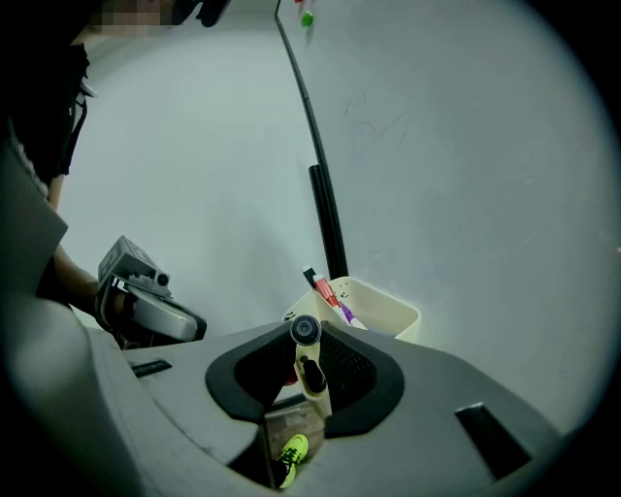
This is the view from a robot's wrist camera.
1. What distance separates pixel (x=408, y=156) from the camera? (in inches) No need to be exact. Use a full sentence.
In this image, the depth of pixel (x=408, y=156) is roughly 3in.
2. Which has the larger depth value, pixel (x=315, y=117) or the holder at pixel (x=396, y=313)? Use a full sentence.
Of pixel (x=315, y=117) and the holder at pixel (x=396, y=313), the camera is farther from pixel (x=315, y=117).
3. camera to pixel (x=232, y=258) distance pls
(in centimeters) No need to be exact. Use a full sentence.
Pixel (x=232, y=258) lies at roughly 43cm from the camera.
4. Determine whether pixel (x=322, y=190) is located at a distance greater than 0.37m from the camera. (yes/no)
no
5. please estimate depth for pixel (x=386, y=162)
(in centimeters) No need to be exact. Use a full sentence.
From the viewpoint of this photo, pixel (x=386, y=162) is 10cm away.
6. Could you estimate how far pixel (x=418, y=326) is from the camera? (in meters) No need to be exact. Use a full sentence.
The range from the camera to pixel (x=418, y=326) is 0.10m.
